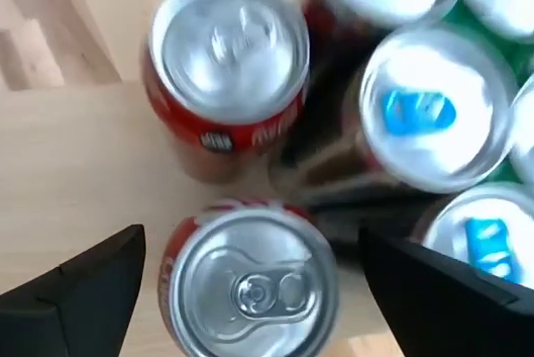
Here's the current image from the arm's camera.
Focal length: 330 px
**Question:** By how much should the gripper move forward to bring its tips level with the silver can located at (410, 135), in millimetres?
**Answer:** Close to 5 mm.

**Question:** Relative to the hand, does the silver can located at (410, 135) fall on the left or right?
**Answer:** Looks like right.

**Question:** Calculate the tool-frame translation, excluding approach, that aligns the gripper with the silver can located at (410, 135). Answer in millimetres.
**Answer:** It's 46 mm right and 34 mm up in the gripper's frame.

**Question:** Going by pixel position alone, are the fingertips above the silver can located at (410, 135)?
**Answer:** No.

